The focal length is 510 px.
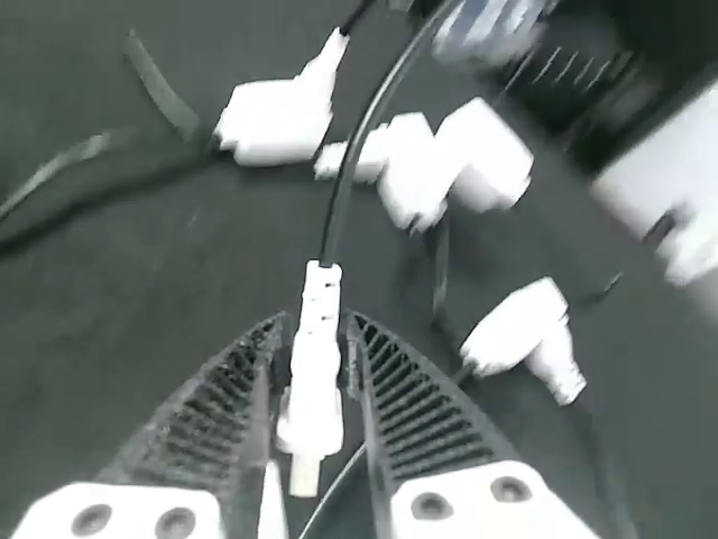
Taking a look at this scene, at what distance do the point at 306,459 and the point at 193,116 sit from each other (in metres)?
0.21

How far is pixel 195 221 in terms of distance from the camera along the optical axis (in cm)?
23.8

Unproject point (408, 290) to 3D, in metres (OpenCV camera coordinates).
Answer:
(0.030, 0.014, 0.267)

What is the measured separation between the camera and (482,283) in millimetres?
290

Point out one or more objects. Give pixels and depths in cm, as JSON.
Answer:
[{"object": "slim white two-prong plug", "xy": [311, 376], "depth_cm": 11.9}]

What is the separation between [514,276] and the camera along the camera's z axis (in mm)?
303

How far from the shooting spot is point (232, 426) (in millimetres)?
94

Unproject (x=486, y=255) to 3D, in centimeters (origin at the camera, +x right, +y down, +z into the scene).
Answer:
(8.0, -0.5, 30.3)

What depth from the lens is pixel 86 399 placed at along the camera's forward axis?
18.5cm

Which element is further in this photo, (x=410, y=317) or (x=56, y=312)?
(x=410, y=317)

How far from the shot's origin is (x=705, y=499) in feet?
0.90

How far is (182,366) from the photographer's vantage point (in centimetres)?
20.3

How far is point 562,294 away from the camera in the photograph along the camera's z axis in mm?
312

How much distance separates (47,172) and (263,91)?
111 mm

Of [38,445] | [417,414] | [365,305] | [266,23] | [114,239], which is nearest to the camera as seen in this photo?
[417,414]

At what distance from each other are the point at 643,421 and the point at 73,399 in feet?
0.93

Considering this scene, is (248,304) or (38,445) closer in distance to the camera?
(38,445)

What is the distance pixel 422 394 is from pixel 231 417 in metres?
0.04
